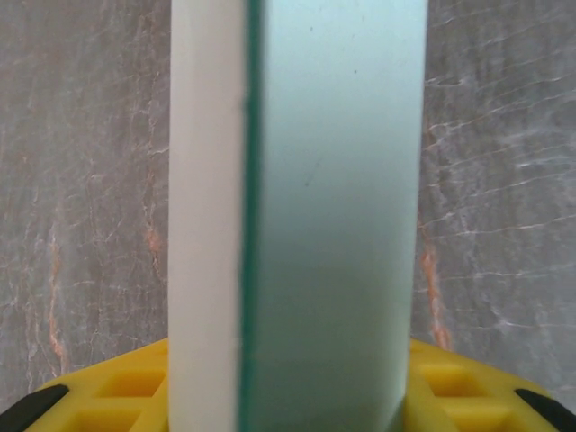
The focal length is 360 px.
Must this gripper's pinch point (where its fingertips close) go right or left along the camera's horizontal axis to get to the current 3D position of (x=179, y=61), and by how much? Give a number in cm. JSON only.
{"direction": "left", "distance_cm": 1.8}

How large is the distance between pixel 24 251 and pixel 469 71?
341 mm

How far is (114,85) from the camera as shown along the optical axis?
277mm

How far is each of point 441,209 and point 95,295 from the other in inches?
9.02

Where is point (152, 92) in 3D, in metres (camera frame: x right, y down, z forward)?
(-0.096, -0.091, 0.257)

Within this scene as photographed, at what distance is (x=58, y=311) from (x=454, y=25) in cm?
31.4

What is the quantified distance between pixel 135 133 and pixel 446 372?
0.252 m

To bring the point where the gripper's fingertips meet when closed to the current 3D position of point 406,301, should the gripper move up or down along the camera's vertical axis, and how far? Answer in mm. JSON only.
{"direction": "up", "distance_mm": 21}

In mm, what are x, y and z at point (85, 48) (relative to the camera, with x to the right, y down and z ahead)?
(-171, -146, 302)

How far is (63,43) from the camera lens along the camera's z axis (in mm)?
318

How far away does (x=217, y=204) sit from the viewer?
5.3 centimetres

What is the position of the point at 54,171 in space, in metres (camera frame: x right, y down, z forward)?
(-0.190, -0.038, 0.291)

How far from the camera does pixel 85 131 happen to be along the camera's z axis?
283 millimetres

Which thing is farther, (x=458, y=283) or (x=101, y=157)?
(x=101, y=157)

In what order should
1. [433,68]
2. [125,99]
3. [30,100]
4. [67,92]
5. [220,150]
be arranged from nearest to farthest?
[220,150] < [433,68] < [125,99] < [67,92] < [30,100]

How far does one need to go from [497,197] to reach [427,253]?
0.038 metres

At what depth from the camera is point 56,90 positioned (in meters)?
0.311

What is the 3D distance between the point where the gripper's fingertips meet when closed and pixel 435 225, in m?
0.101

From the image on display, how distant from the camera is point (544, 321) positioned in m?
0.139

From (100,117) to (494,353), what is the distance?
299mm

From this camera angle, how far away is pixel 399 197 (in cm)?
5.7

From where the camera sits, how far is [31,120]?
31.9cm

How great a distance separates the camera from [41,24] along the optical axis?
0.339 metres

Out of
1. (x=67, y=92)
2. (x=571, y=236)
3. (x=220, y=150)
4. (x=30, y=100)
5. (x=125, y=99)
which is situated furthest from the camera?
(x=30, y=100)

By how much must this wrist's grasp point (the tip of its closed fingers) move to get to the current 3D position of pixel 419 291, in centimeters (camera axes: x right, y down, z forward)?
(6.1, -0.1, 6.7)

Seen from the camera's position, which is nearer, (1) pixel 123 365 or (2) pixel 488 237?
(1) pixel 123 365
